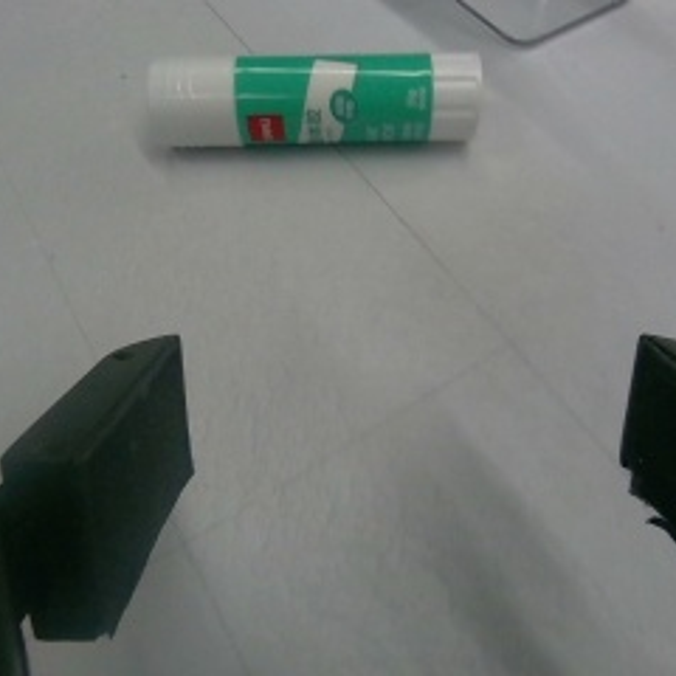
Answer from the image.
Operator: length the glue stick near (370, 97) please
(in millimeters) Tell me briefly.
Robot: That's around 95 millimetres.
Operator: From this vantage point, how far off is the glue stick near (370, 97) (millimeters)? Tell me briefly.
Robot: The depth is 174 millimetres.
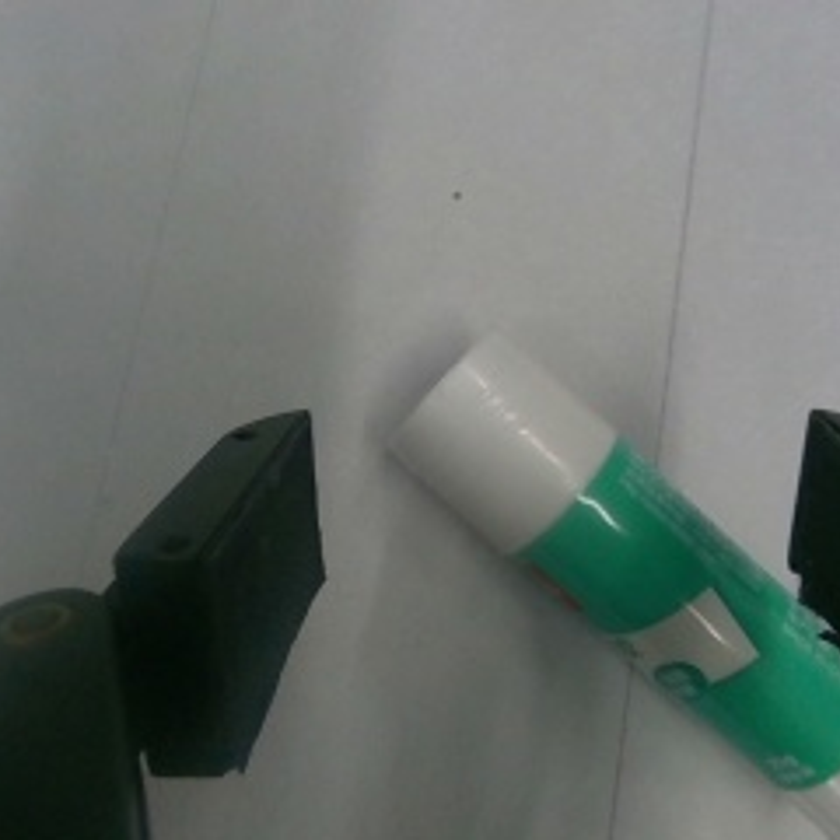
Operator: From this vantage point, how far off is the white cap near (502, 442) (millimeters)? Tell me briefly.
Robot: The depth is 109 millimetres.
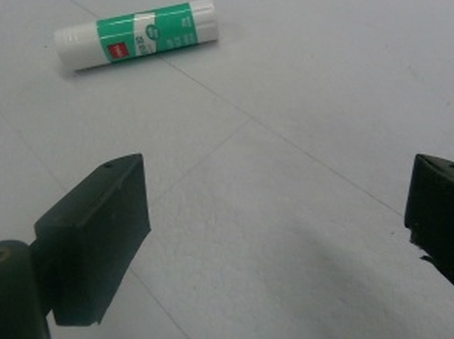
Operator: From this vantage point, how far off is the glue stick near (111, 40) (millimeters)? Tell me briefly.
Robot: The depth is 198 millimetres.
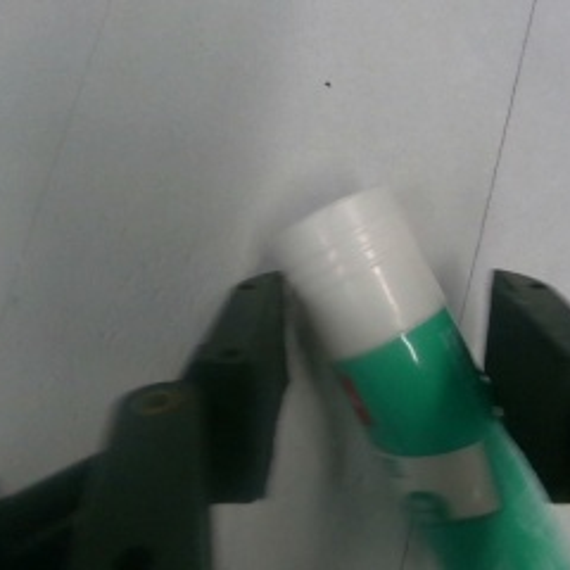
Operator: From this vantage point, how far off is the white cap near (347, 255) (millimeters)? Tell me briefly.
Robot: The depth is 88 millimetres.
